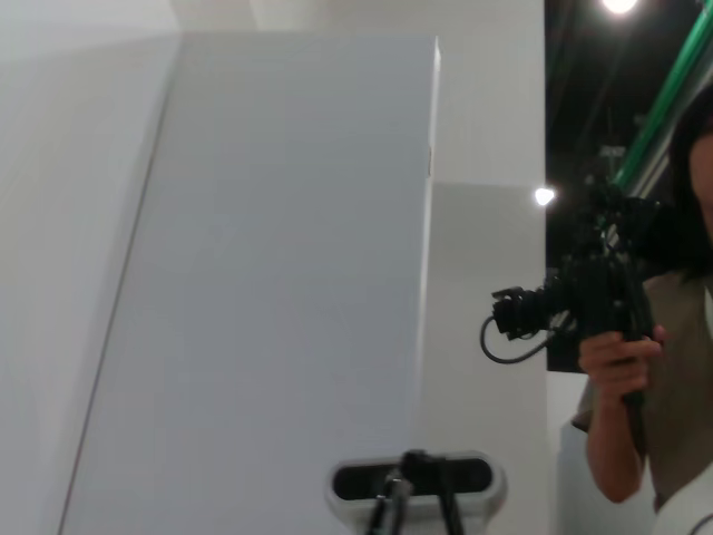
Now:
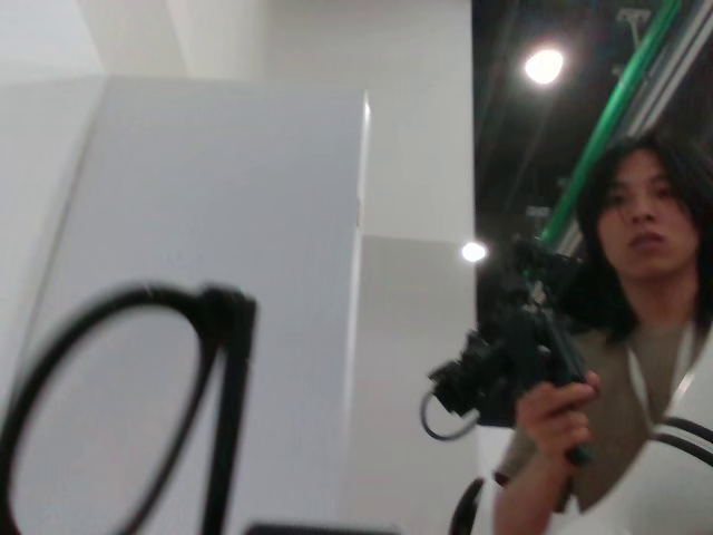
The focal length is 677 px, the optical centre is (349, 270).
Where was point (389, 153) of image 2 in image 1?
[457, 96]
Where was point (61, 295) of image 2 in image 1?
[152, 248]
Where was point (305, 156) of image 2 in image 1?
[376, 106]
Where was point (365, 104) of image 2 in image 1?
[436, 50]
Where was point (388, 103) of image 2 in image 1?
[455, 44]
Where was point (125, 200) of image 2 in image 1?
[205, 156]
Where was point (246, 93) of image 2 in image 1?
[316, 44]
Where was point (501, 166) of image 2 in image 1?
[574, 104]
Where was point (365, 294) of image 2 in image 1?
[434, 242]
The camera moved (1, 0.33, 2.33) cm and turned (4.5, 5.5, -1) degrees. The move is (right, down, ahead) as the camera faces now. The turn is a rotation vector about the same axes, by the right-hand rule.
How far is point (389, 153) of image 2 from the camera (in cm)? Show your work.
In image 1: (457, 96)
Lens distortion: small
Corrected for the turn = (457, 96) rotated by (-4.5, -5.5, 1) degrees = (392, 155)
Parallax in x = 392 - 389 = 3 px, too small to triangulate
Depth ≈ 208.6 cm
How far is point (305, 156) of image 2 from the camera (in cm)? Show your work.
In image 1: (376, 106)
Lens distortion: small
Corrected for the turn = (376, 106) rotated by (-4.5, -5.5, 1) degrees = (313, 161)
Parallax in x = 313 - 305 = 8 px, too small to triangulate
Depth ≈ 92.3 cm
